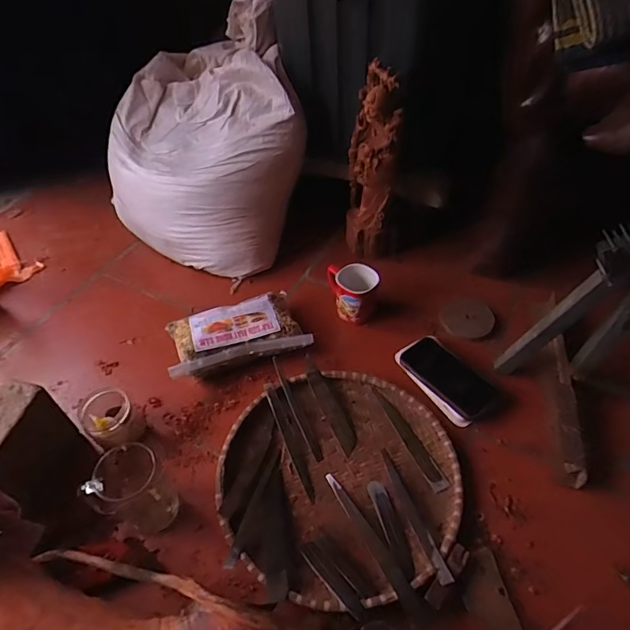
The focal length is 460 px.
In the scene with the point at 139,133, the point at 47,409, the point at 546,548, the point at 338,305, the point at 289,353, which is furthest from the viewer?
the point at 139,133

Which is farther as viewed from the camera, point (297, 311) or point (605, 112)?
point (297, 311)

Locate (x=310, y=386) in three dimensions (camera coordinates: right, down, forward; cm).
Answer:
(-0.8, 11.8, 75.2)

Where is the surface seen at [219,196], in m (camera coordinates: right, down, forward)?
(-0.186, -0.231, 0.891)

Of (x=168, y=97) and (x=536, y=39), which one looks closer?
(x=536, y=39)

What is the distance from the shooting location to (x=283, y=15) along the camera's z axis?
2.763 ft

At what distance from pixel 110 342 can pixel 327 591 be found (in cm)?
57.6

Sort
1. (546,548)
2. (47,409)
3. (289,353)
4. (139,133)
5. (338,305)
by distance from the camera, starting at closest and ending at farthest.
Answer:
(546,548) → (47,409) → (289,353) → (338,305) → (139,133)

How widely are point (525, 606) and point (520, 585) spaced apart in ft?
0.073

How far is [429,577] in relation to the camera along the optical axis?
55.5 cm

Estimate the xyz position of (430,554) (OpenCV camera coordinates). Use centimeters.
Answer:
(14.6, 30.2, 57.7)

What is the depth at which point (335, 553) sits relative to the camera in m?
0.592

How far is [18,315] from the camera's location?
0.912 metres

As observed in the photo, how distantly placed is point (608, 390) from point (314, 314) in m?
0.507

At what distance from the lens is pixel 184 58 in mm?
1076

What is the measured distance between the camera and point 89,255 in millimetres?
1036

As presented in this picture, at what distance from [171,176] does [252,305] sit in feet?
1.022

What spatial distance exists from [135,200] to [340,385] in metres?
0.566

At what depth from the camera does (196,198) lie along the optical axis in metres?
0.893

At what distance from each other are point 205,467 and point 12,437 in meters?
0.262

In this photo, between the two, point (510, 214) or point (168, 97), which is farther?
point (168, 97)

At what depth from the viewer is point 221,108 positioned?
0.896 metres

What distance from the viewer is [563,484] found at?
643 millimetres
